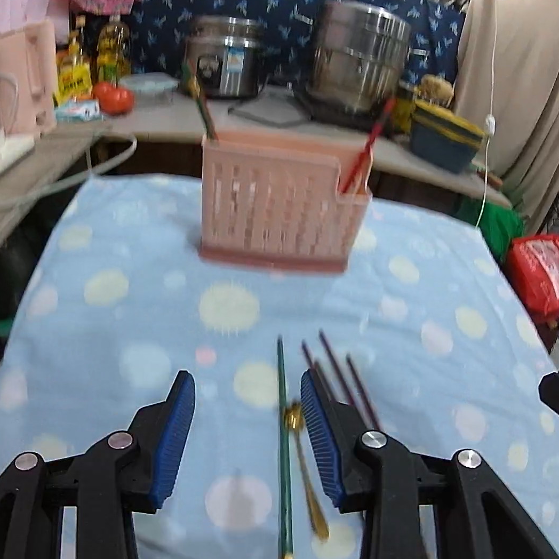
Query: Is the pink slotted utensil basket at (277, 206) farther from the camera than the green chopstick at (285, 458), or is it the other way around?
Result: pink slotted utensil basket
Query: Report the depth value at the red chopstick at (369, 146). Use cm.
Result: 33.4
Query: Let's figure out how wide the pink slotted utensil basket at (277, 206) is. Use cm.
Result: 18.0
Query: please estimate depth for the blue dotted cloth at (140, 330)
Use cm.
Result: 31.0
